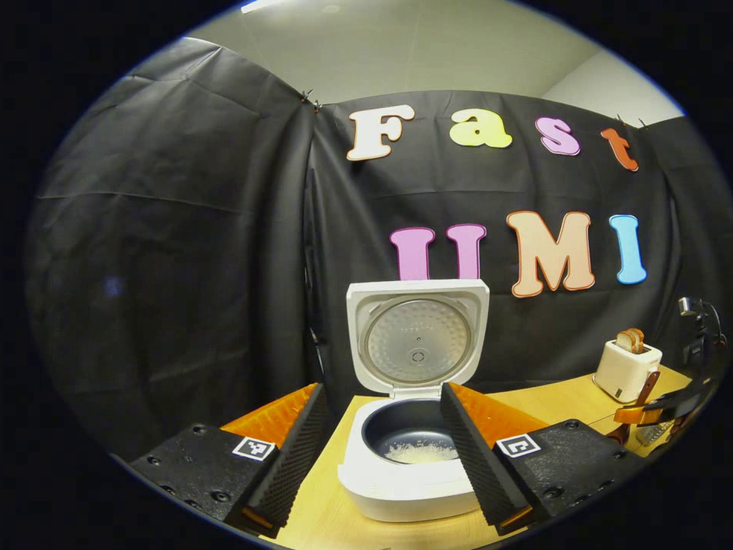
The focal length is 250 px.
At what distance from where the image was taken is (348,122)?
0.874 m

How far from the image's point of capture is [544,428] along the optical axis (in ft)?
0.195

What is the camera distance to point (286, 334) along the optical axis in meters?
0.695

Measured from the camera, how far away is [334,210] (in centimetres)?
83.1

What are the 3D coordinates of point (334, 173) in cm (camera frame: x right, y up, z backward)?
(-12.6, 44.4, -85.9)

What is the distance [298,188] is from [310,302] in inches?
17.92

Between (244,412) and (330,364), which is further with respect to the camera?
(330,364)

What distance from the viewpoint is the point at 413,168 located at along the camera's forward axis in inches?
30.76

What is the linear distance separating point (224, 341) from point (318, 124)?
41.89 inches

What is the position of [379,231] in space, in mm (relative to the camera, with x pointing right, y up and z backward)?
(43, 173, -835)

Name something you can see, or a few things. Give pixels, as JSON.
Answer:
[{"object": "toaster", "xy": [626, 368]}]

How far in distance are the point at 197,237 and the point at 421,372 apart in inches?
21.42

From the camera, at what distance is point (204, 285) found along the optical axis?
1.440ft

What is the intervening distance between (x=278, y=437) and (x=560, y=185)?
0.942 m

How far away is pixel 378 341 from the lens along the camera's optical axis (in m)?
0.404

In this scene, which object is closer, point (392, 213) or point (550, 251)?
point (550, 251)

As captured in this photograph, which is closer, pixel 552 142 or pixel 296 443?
pixel 296 443

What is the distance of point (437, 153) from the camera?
0.744 metres
